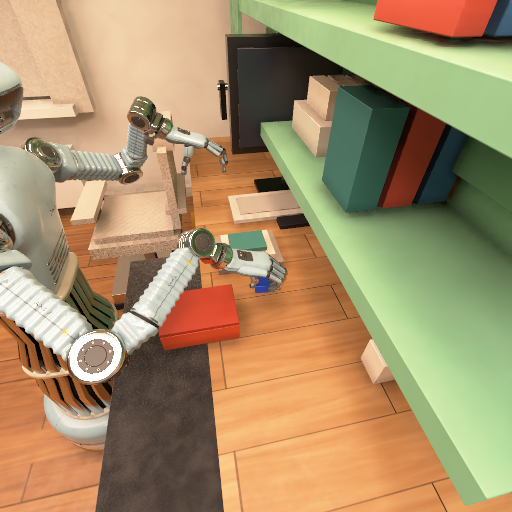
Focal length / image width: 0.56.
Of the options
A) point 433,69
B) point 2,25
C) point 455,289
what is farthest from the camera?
point 2,25

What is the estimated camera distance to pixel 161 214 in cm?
158.0

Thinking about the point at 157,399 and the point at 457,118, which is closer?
the point at 457,118

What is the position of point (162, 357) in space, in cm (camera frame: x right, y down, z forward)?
(-24.1, 26.1, 76.7)

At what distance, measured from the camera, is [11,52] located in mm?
1828

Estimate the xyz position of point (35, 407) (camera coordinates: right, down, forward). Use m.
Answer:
(-1.036, 0.712, 1.401)

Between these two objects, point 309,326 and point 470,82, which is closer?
point 470,82

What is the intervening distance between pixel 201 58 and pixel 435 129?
203.8 cm

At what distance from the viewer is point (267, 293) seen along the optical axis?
3.033 ft

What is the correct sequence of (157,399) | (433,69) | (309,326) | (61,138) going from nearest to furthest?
1. (433,69)
2. (157,399)
3. (309,326)
4. (61,138)

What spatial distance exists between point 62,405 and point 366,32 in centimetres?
137.3

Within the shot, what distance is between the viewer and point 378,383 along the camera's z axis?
723 mm

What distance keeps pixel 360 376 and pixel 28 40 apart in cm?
240.6

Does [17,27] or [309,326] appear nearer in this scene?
[309,326]

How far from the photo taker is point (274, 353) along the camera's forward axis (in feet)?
2.552

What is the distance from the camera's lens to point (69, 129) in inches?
87.66

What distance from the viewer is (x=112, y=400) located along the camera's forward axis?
2.259ft

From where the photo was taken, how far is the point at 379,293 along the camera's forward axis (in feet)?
1.689

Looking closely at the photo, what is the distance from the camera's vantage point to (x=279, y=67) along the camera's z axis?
996mm

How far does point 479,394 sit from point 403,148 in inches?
17.33

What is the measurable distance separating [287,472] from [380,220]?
0.559 meters

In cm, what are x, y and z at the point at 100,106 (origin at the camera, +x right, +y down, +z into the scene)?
(-113.0, -108.7, 216.7)

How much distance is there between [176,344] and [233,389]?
187 mm
